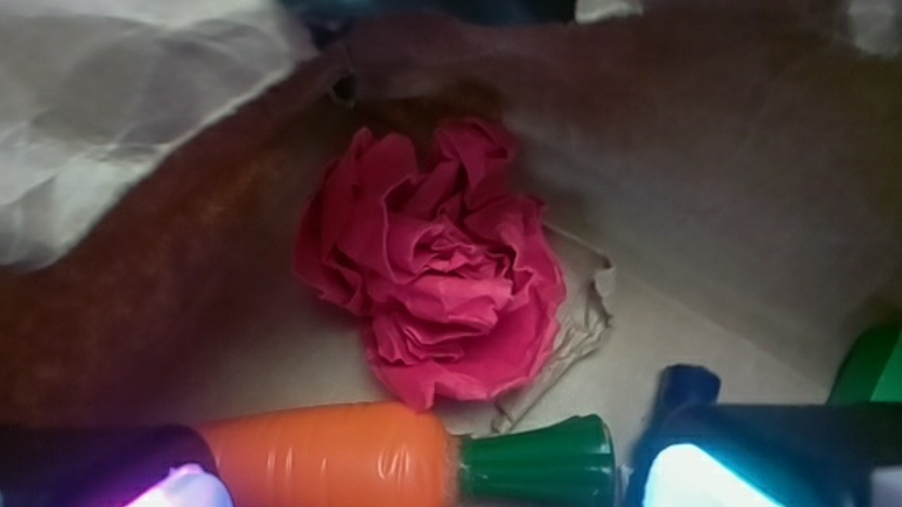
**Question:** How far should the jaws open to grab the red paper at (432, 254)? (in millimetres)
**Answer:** 51

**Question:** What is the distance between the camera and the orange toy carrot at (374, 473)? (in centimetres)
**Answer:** 10.6

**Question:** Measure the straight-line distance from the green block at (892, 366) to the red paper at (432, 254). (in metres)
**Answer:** 0.117

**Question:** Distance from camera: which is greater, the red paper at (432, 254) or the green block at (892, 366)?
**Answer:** green block

